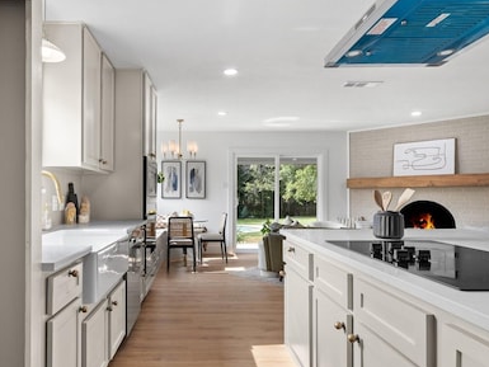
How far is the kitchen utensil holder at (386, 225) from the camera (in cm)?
196.7
